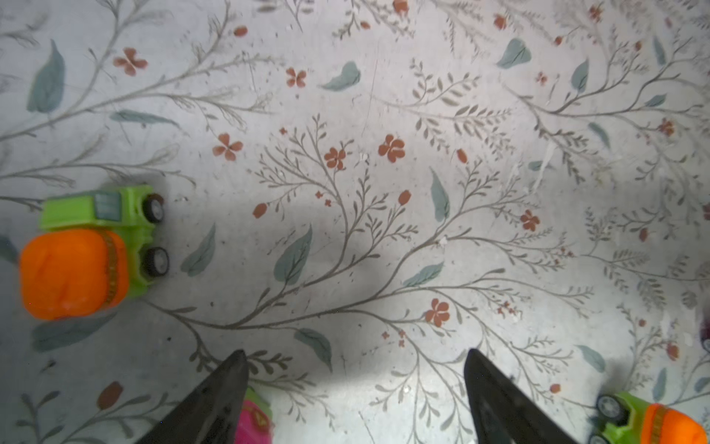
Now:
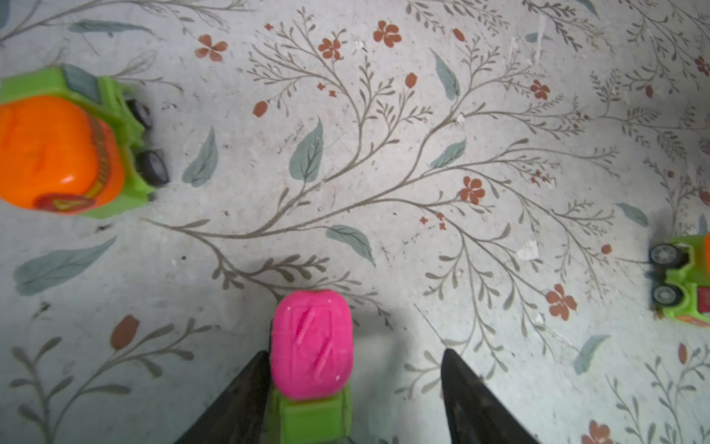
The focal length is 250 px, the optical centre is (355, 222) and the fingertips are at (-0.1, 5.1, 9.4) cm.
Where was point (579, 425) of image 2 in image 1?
out of view
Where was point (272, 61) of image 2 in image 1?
[279, 165]
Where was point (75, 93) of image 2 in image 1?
[101, 220]
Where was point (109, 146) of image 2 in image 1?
[120, 265]
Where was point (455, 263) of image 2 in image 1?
[405, 379]
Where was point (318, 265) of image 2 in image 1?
[281, 362]
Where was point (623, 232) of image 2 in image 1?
[576, 374]
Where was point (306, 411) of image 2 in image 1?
out of view
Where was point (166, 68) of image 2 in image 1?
[186, 162]
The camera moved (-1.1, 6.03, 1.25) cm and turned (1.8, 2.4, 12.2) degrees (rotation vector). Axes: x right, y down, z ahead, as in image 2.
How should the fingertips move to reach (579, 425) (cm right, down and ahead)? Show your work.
Match in image 1: out of view, so can't triangulate
Depth by eye ≈ 12.4 cm
Right of the camera ≈ 11.2 cm
Down from the camera ≈ 9.5 cm
Offset = (right, down, depth) - fingertips = (11.2, 9.5, 12.4) - (-0.1, 5.1, 9.4) = (11.3, 4.4, 3.0) cm
Would the fingertips close on that exact spot? no
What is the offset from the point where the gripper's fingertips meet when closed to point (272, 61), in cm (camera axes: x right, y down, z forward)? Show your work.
Match in image 1: (279, 165)
Lens distortion: small
With the camera's turn undone = (279, 165) rotated by (-1.8, -2.4, -12.2) degrees = (258, 191)
Disparity in y = 191 - 61 = 130 px
Pixels from centre = 191 - 222 = -31 px
Depth = (focal length * move down - pixels from centre * move ahead) / disparity = (250 * 6.03 - (-31) * 1.25) / 130 = (1507.5 - (-38.75)) / 130 = 1546.25 / 130 = 11.9 cm
Right of the camera ≈ -4.0 cm
Down from the camera ≈ -7.2 cm
Offset = (right, down, depth) - fingertips = (-4.0, -7.2, 11.9) - (-0.1, 5.1, 9.4) = (-3.9, -12.3, 2.5) cm
Would the fingertips close on that exact spot? no
